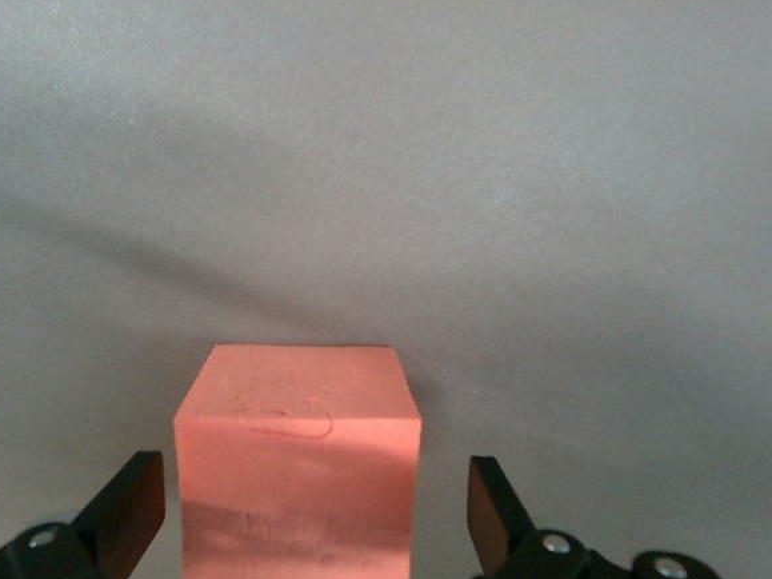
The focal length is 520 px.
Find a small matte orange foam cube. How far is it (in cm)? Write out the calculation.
Pixel: (299, 436)
Edge pixels: (179, 474), (415, 474)
Span in the image = 415 - 179 = 236 px
Real span: about 5.5 cm
Distance = focal length * real span / span in the image = 520 * 5.5 / 236 = 12.1 cm
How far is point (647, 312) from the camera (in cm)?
17.7
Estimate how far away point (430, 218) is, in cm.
17.0
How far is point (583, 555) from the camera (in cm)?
10.2
